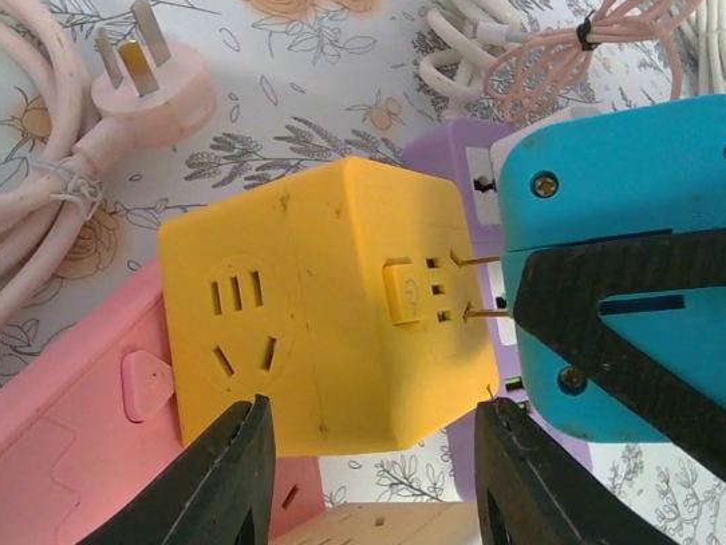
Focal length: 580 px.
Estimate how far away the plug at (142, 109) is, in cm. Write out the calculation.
Actual size ≈ 3.7 cm
Endpoints: (96, 47), (169, 145)
Size in pixels = √((169 - 96)² + (145 - 47)²) = 122 px
Distance = focal length · actual size / size in pixels = 580 · 3.7 / 122 = 17.6 cm
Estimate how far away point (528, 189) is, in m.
0.121
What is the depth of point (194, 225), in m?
0.138
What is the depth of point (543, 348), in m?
0.117
